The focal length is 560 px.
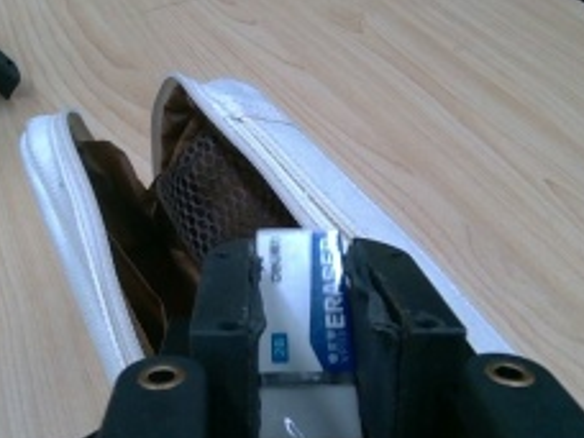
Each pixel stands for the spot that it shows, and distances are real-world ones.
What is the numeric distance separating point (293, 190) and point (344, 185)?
0.053 ft

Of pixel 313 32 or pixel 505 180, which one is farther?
pixel 313 32

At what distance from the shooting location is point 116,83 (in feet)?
1.16

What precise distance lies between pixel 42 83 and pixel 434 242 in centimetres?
25.9

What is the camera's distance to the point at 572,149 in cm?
33.1

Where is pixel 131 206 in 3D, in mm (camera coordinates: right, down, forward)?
(-61, -5, 211)

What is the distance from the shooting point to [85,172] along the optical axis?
0.15 meters

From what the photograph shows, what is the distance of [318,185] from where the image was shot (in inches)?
5.93

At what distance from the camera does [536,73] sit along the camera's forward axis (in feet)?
1.26

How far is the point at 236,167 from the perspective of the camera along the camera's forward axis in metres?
0.18

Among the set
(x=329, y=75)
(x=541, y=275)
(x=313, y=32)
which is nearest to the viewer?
(x=541, y=275)

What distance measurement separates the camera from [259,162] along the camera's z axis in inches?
6.04

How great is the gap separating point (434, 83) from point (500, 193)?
0.10 meters

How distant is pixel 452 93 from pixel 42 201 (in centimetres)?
28.3

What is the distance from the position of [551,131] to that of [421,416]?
0.31 metres

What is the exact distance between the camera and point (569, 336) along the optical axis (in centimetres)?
24.4

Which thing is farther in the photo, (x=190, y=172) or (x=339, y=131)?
(x=339, y=131)

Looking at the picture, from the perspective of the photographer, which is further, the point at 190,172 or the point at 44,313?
the point at 44,313

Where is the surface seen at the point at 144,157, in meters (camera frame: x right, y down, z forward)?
(-0.082, -0.034, 0.306)

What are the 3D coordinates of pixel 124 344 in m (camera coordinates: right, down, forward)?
(-0.035, 0.026, 0.112)

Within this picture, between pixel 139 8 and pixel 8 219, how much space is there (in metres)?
0.22

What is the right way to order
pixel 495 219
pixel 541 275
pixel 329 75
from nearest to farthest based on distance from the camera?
pixel 541 275 < pixel 495 219 < pixel 329 75

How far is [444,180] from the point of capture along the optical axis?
0.31 meters
